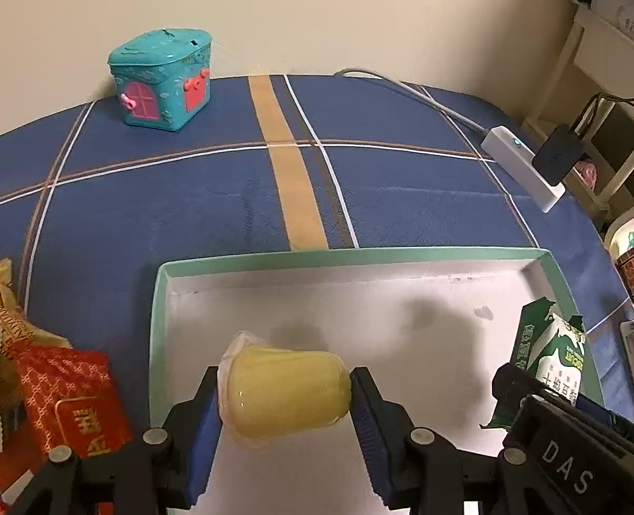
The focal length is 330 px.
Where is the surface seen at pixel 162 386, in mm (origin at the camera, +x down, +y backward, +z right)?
(59, -129, -71)

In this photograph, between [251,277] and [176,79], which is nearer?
[251,277]

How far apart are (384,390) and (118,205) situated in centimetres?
22.5

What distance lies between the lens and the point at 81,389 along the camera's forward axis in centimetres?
11.9

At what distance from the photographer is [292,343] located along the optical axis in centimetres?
17.7

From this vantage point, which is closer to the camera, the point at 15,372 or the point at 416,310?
the point at 15,372

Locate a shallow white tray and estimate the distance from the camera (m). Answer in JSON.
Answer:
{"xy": [165, 331], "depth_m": 0.153}

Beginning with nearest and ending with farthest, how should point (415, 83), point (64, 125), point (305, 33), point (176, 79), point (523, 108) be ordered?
point (176, 79) → point (64, 125) → point (305, 33) → point (415, 83) → point (523, 108)

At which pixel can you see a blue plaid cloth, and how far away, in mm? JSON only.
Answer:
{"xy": [191, 204], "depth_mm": 221}

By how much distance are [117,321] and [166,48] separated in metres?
0.223

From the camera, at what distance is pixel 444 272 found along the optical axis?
222mm

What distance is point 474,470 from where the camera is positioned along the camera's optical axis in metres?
0.061

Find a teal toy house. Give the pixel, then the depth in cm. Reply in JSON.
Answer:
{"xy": [161, 80], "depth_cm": 22.3}

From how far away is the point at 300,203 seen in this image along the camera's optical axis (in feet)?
0.779

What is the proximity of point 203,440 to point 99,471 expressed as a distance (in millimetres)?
30

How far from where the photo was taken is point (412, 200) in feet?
0.869

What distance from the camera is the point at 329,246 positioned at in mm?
221

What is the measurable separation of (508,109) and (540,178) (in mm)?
286

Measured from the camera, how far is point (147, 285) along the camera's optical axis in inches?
7.12

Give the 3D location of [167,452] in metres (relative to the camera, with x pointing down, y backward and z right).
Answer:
(0.046, -0.061, -0.035)
